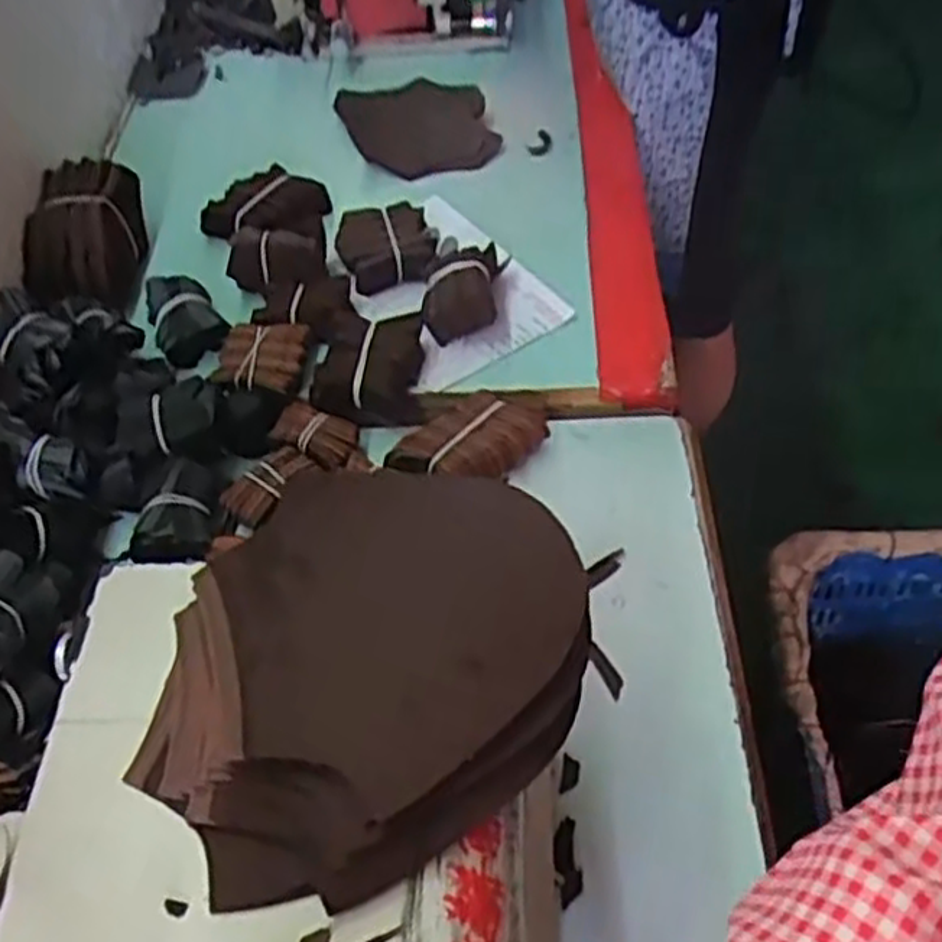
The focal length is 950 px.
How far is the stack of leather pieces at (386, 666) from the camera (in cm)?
45.0
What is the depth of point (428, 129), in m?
0.92
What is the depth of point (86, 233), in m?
0.79
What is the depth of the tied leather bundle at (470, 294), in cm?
79.0
